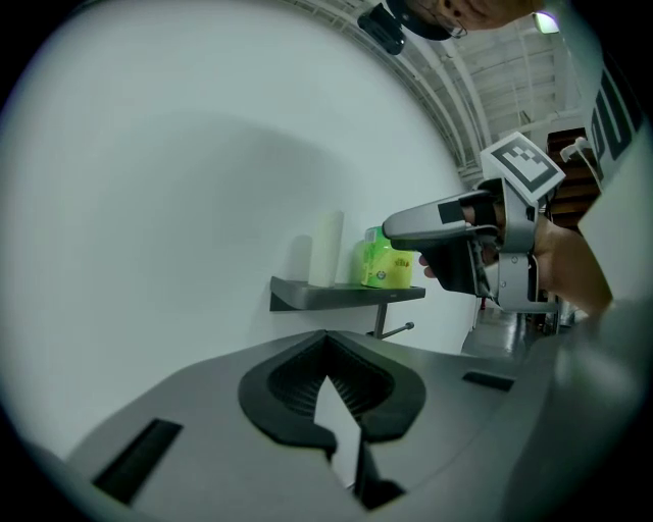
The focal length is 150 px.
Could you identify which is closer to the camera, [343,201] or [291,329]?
[291,329]

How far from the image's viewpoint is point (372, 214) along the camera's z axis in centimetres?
32.8

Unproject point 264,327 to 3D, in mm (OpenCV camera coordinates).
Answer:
(-87, 96, 197)

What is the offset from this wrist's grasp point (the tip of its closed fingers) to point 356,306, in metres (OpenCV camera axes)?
(0.025, -0.002, 0.053)

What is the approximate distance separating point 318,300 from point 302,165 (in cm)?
21.8

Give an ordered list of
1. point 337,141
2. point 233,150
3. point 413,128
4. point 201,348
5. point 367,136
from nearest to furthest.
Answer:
point 201,348, point 233,150, point 337,141, point 367,136, point 413,128

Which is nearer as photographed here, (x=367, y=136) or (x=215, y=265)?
(x=215, y=265)

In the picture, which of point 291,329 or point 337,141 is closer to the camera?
point 291,329

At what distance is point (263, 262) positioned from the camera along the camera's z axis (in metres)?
0.200

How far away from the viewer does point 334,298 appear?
0.471 feet

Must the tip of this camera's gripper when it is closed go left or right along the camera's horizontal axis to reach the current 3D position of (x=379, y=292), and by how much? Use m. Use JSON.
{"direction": "right", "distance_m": 0.058}

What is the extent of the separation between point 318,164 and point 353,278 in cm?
22.1

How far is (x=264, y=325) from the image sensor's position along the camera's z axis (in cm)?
19.7

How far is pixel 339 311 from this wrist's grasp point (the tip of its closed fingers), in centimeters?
16.4

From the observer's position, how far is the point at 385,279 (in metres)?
0.236

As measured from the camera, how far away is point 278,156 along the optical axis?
0.677ft

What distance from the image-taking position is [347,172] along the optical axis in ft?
0.942

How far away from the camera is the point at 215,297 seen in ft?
0.539

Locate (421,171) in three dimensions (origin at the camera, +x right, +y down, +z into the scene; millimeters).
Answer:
(400, -369, 536)

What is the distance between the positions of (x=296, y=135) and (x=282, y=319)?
305mm

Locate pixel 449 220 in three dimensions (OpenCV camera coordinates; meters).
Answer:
(0.105, -0.033, 0.110)

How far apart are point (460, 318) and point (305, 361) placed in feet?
4.945

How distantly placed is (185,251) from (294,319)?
0.174 m

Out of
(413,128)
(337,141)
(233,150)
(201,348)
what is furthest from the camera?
(413,128)

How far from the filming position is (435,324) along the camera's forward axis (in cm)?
58.1

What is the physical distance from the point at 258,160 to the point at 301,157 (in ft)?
0.242

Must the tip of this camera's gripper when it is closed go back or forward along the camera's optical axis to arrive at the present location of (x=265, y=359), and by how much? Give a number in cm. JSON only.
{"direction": "back", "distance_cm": 4.4}
